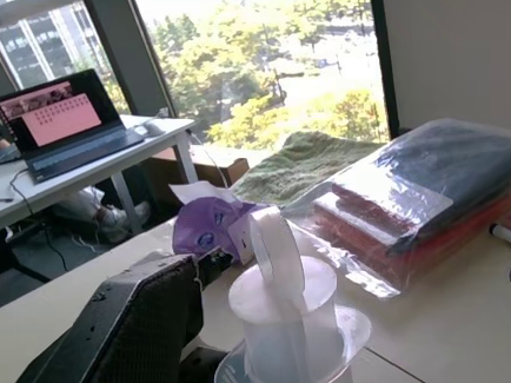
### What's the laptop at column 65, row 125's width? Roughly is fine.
The laptop at column 65, row 125: about 33 cm.

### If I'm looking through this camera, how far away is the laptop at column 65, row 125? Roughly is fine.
It's 153 cm away.

